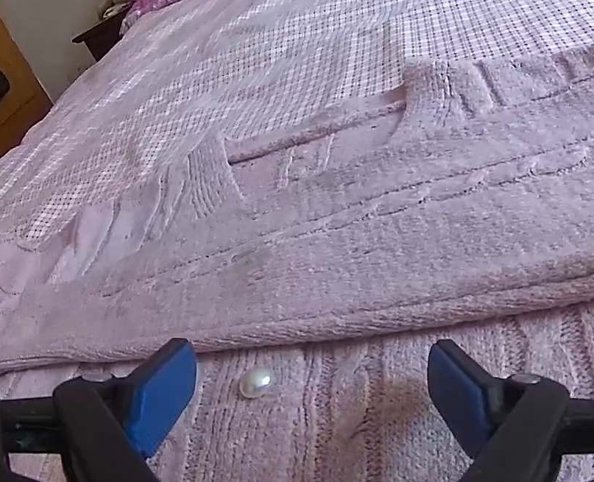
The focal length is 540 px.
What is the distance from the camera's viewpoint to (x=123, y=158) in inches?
20.55

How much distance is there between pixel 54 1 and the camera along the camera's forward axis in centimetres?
227.8

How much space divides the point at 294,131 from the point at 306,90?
0.303 feet

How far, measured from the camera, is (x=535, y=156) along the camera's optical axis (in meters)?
0.24

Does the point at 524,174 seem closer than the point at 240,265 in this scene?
Yes

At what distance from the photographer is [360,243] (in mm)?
247

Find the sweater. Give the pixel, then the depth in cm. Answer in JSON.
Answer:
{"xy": [458, 218], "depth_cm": 23.1}

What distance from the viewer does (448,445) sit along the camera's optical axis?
0.16 meters

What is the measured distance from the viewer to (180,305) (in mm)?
268

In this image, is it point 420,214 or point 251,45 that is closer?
point 420,214

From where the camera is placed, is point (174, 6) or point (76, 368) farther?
point (174, 6)

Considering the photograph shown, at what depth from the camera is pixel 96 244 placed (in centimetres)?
38.3

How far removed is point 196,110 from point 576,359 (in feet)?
1.48

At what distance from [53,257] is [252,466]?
285 mm

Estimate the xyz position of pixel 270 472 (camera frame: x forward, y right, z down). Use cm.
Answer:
(17.5, -0.9, 7.8)

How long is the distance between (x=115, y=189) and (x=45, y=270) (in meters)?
0.12

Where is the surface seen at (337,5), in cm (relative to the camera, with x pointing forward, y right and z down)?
(62.1, 4.8, -28.2)

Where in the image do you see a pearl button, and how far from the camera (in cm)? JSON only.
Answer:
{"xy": [256, 383], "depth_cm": 20.5}

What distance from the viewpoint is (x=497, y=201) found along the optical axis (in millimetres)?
229
